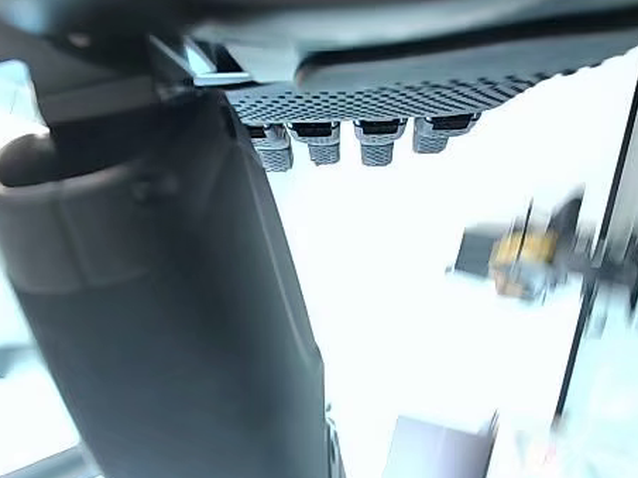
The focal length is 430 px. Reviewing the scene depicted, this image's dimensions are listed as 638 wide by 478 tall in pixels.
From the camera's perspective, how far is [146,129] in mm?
52

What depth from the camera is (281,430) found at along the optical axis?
6.7 centimetres

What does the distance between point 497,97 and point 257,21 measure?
0.054 metres

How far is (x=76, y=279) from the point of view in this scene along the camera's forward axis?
0.173 ft

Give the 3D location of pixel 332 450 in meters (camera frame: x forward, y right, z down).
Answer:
(0.085, 0.003, 0.042)

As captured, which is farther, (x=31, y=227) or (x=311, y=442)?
(x=311, y=442)

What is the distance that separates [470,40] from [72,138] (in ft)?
0.168

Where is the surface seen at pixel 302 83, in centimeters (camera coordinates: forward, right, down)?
(6.4, -0.2, -2.3)

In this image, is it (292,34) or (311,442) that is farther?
(311,442)

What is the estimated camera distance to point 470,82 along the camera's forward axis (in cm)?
6.7

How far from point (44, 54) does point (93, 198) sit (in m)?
0.019

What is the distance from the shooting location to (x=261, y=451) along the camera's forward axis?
2.58 inches

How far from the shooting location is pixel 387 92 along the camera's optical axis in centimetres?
7.2

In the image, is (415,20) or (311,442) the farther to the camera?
(311,442)

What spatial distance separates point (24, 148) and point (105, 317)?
0.023 meters

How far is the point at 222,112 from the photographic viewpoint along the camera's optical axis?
59mm

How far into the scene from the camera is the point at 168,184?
2.02 inches

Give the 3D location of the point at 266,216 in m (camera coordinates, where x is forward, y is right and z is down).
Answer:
(0.065, -0.008, -0.003)

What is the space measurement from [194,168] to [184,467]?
0.145ft

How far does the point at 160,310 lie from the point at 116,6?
0.115ft

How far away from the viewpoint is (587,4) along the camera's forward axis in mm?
47
